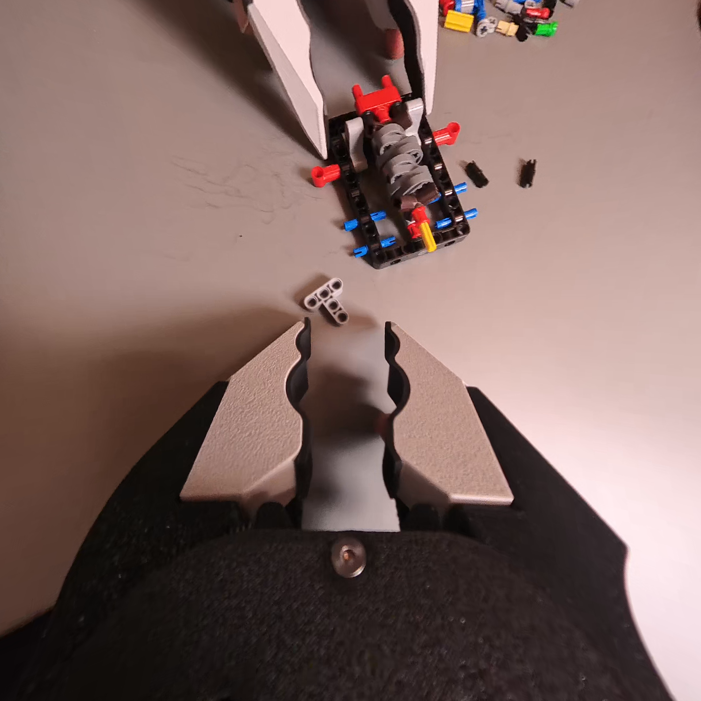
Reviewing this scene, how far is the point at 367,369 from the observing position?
0.160m

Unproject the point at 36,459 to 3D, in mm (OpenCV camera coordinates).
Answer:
(-156, 54, 146)

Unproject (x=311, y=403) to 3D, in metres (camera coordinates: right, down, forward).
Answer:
(-0.020, 0.028, 0.156)

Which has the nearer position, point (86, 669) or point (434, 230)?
point (86, 669)

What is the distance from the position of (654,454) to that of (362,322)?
0.573ft

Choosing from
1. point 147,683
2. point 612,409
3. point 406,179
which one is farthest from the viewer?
point 612,409

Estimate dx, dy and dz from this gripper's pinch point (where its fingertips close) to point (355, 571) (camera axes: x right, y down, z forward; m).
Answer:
(0.001, 0.053, -0.102)

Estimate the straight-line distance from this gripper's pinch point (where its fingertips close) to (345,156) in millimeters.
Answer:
94

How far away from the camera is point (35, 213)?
16.2 cm

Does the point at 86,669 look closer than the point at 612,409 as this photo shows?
Yes

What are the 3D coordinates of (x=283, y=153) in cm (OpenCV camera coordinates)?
(-3.9, -11.6, 17.3)

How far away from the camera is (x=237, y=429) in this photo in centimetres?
7.8

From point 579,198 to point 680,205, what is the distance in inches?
2.49

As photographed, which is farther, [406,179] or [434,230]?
[434,230]

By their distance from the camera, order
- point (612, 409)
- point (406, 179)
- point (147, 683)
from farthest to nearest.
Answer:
point (612, 409) > point (406, 179) > point (147, 683)

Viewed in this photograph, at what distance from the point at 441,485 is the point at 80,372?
7.21 inches

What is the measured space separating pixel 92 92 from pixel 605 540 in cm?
37.8

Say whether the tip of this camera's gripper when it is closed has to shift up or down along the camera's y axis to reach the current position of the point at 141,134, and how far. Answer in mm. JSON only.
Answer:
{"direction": "up", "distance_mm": 111}

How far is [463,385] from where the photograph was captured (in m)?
0.093

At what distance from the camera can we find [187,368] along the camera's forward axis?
0.155m

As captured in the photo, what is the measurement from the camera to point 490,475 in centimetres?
6.7

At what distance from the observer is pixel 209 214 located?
166mm

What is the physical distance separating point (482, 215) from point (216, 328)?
0.165 meters

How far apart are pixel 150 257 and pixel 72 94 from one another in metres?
0.112

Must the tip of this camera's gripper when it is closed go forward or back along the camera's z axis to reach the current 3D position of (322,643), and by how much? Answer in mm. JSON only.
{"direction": "back", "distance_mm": 112}

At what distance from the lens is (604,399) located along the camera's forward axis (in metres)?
0.163

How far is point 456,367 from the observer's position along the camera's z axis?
16.2 centimetres
